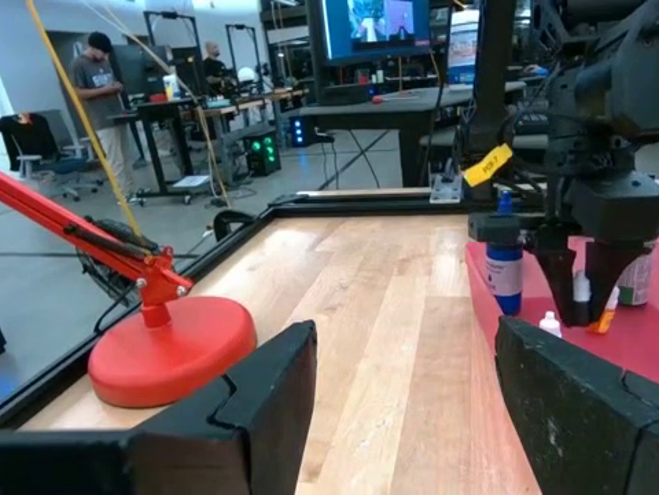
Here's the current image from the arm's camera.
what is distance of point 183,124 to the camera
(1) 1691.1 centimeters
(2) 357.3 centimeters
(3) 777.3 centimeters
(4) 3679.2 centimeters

2

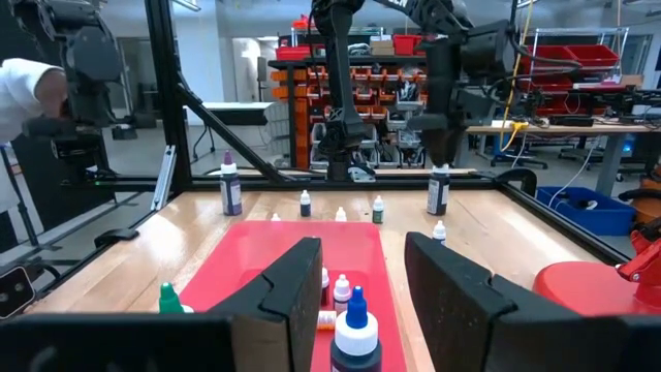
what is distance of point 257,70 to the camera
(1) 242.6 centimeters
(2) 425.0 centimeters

2

